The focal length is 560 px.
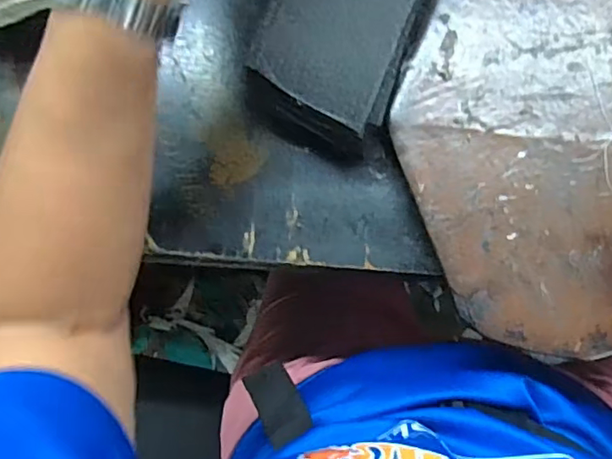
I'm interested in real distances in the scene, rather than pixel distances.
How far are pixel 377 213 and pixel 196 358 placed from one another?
820 millimetres

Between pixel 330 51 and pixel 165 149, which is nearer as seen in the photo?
pixel 330 51

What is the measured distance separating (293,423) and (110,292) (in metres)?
0.144

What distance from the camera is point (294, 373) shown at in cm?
46.7

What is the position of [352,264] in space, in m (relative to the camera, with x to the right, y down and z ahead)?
(0.031, 0.023, 0.359)

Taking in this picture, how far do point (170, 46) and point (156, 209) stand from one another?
0.354 ft

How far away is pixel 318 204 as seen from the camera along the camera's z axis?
365 millimetres

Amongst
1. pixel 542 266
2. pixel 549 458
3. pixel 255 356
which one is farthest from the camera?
pixel 255 356

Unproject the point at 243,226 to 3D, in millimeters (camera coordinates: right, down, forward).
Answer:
(-39, 0, 367)

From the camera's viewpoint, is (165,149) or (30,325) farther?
(165,149)

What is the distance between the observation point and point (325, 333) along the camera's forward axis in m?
0.500

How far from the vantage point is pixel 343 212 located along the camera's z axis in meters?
0.363

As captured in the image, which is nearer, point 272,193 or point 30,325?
point 30,325

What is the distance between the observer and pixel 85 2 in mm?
251

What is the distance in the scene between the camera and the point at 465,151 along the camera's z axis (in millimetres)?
340

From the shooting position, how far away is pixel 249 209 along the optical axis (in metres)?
0.369

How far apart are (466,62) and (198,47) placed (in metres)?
0.173

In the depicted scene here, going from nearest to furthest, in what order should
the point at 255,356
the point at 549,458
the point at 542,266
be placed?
the point at 549,458 < the point at 542,266 < the point at 255,356

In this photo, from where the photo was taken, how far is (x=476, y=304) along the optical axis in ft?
1.079

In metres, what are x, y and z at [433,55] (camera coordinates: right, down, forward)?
(0.080, -0.106, 0.350)

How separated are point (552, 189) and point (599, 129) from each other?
0.046 meters

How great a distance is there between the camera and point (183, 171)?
0.374 m

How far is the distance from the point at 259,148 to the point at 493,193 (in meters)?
0.152
